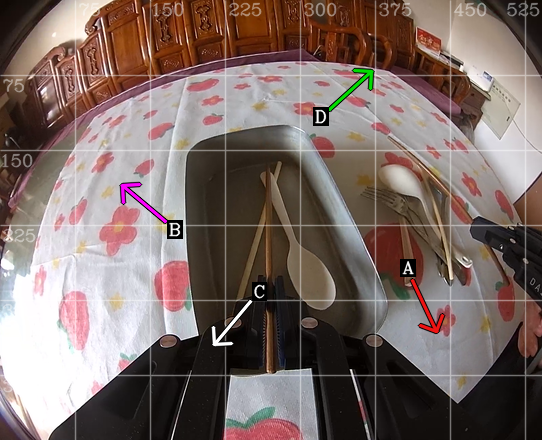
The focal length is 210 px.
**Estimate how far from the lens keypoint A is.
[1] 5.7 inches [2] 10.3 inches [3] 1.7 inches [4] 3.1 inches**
1

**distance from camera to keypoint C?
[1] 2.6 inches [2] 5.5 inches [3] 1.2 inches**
1

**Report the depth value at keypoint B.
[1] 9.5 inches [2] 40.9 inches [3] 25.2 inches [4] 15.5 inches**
1

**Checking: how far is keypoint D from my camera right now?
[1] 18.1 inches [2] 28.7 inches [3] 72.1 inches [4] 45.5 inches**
1

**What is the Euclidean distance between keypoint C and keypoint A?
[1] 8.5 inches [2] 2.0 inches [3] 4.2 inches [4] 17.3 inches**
1

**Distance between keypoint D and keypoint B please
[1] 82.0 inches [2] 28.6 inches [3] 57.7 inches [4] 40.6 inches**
2

